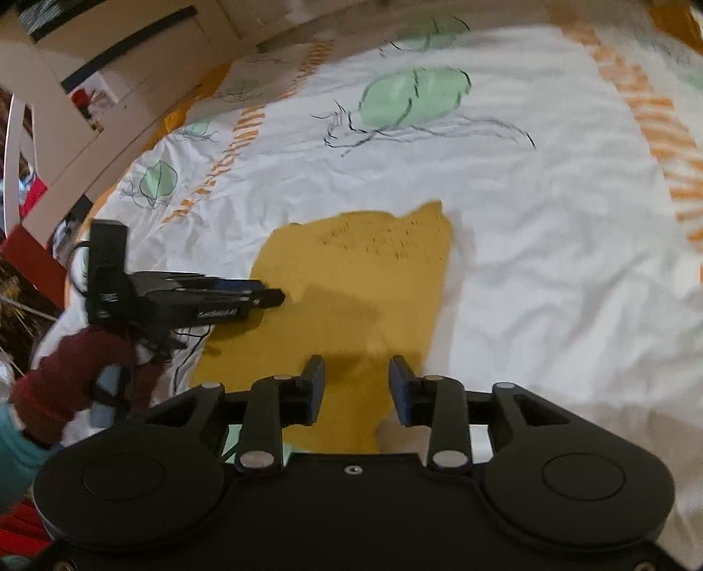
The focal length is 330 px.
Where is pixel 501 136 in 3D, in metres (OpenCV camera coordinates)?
(0.194, -0.202, 0.371)

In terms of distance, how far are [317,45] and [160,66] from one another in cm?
65.5

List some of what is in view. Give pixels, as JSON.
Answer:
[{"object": "dark red glove", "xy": [75, 378]}]

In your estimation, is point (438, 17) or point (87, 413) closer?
point (87, 413)

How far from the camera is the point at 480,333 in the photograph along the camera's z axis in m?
0.23

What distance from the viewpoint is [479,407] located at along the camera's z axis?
0.09 meters

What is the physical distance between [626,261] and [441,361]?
0.18 m

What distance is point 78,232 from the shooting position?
2.325ft

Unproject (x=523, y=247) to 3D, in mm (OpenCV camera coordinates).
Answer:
(147, -36, 259)

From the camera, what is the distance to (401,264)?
26.2 cm

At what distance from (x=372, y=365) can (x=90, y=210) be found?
1115mm

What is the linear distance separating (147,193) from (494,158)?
0.81 metres

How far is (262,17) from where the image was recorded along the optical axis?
1080 mm

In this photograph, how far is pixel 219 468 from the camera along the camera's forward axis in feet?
0.17

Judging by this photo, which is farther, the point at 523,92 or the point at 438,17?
the point at 438,17

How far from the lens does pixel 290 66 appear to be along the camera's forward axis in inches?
38.89

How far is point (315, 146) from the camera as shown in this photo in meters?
0.57

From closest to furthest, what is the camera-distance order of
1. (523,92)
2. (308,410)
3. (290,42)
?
(308,410) < (523,92) < (290,42)
